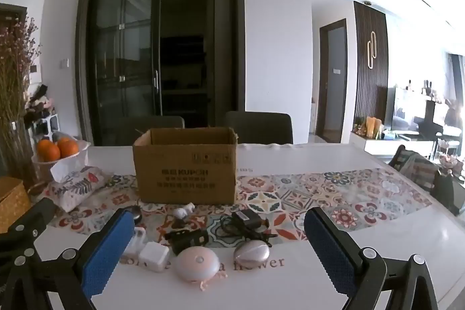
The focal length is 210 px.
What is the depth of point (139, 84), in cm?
170.2
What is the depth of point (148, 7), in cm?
144.9
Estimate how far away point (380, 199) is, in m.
0.45
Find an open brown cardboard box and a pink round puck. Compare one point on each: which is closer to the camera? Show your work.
Open brown cardboard box: pixel (185, 169), depth: about 44.0 cm
Pink round puck: pixel (198, 264), depth: about 27.7 cm
Compare the depths: 27.7 < 44.0
Answer: pink round puck
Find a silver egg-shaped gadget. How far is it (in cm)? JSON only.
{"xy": [251, 252], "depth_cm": 30.3}
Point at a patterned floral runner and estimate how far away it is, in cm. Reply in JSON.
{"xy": [298, 198], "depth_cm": 49.7}
